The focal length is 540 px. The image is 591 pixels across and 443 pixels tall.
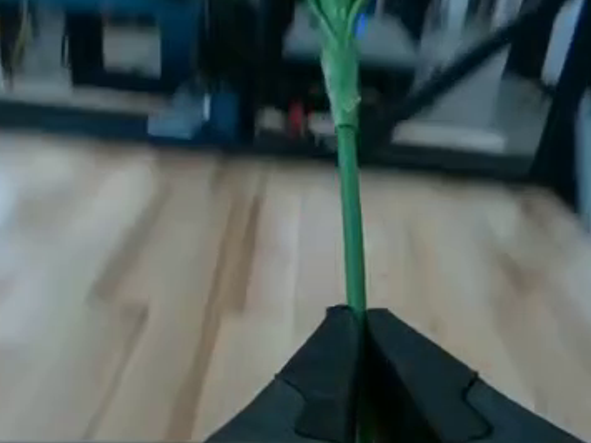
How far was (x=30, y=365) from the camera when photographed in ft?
0.919

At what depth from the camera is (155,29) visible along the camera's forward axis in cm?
88.9

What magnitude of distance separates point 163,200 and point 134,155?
4.27 inches

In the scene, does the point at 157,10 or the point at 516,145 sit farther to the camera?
the point at 157,10

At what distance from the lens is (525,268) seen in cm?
42.6

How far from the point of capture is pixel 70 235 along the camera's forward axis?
404mm

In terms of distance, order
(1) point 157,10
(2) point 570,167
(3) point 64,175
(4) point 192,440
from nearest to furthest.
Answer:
(4) point 192,440 < (3) point 64,175 < (2) point 570,167 < (1) point 157,10

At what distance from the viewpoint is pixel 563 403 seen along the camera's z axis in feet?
0.955

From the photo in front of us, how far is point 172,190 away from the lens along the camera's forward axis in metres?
0.492

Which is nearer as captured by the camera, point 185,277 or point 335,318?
point 335,318

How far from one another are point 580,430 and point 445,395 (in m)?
0.259

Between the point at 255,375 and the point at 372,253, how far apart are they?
0.167 m

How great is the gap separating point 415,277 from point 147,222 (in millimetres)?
215

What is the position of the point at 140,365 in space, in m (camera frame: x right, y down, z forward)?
(-0.082, 0.077, 0.288)

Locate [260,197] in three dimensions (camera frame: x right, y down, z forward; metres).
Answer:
(-0.032, -0.022, 0.496)

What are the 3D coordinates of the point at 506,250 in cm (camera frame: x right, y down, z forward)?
(18.0, 2.5, 45.3)

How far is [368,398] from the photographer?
9.2cm

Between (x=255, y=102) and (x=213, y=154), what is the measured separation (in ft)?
0.231

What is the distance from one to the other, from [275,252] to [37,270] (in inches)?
6.46

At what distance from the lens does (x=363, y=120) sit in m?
0.574

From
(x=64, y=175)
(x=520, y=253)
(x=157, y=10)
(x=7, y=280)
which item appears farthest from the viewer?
(x=157, y=10)

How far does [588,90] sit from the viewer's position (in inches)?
21.11

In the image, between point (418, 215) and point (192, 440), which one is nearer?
point (192, 440)
